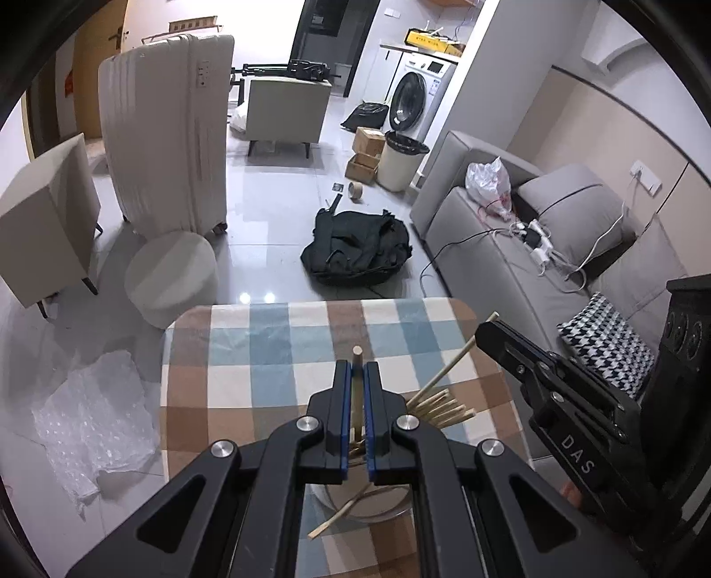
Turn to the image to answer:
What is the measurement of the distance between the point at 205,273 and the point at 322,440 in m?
0.68

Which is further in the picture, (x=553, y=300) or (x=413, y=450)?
(x=553, y=300)

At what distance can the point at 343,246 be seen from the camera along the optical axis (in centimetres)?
94.8

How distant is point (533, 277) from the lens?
70.8 centimetres

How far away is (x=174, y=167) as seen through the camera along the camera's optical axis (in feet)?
1.82

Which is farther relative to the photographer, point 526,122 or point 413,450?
point 526,122

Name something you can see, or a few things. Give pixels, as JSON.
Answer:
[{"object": "clear glass container", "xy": [377, 507]}, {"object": "single pale wooden chopstick", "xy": [356, 400]}, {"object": "light chopstick", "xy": [461, 355]}]

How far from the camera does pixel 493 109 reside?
113.9 centimetres

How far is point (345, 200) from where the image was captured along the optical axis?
1.26 meters

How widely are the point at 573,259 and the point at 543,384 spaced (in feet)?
3.21

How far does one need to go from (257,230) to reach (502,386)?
3.219 ft

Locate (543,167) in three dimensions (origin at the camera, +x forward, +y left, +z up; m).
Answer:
(1.149, -1.076, 0.778)

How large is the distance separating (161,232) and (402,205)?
3.755ft

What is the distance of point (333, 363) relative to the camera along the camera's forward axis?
1.325 ft

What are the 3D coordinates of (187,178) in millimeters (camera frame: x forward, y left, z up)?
(616, 479, 355)

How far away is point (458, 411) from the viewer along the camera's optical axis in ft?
0.66

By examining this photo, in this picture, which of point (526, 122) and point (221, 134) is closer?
point (221, 134)

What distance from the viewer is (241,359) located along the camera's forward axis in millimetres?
366
